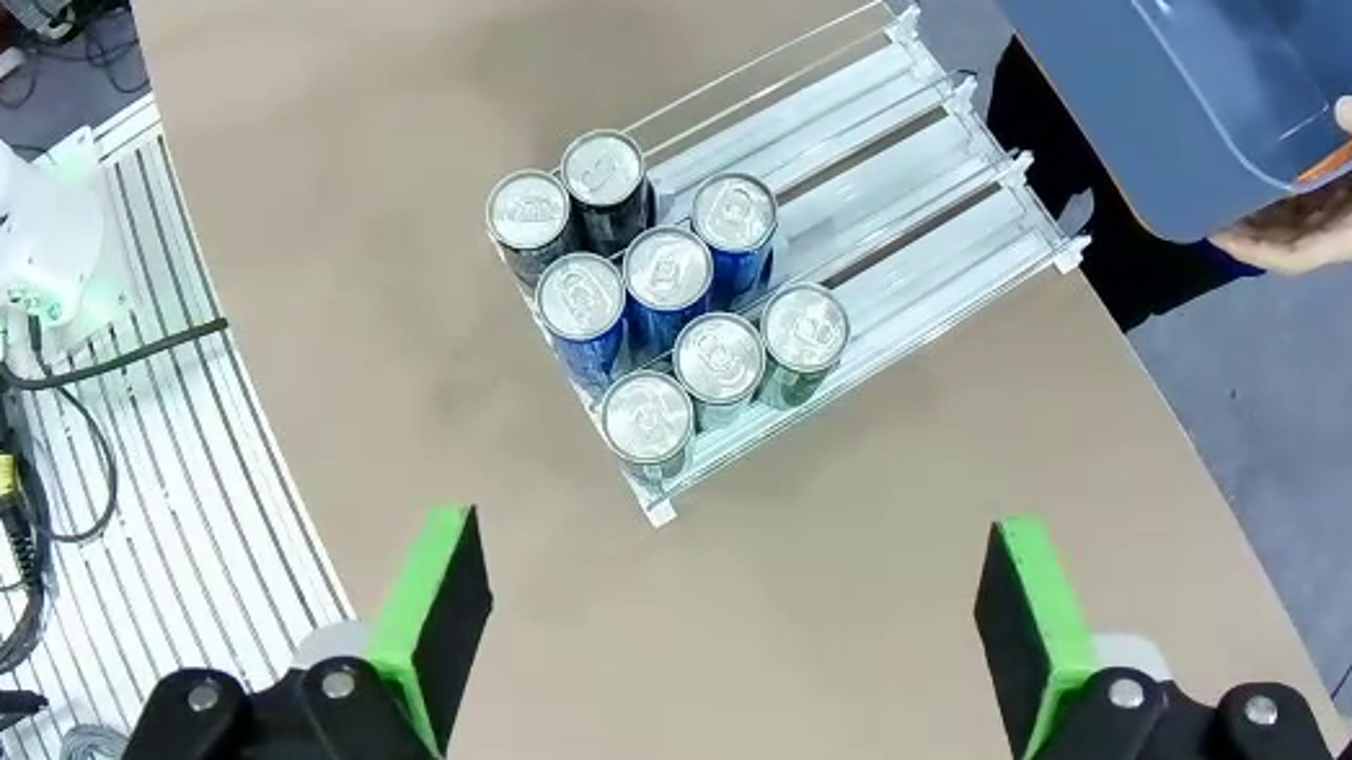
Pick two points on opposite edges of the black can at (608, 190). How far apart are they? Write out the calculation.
Real size: about 4.4 cm
Edge pixels: (578, 203), (645, 176)
Size in the image = sqrt((645 - 578)^2 + (203 - 176)^2) = 72 px
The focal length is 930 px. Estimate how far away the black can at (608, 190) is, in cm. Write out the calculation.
Depth = focal length * real size / size in the image = 930 * 4.4 / 72 = 56.8 cm
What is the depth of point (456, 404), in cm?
64.6
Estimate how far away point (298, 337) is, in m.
0.66
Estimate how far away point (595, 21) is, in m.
0.74
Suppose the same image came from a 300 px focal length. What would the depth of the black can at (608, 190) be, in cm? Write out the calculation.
Depth = focal length * real size / size in the image = 300 * 4.4 / 72 = 18.3 cm
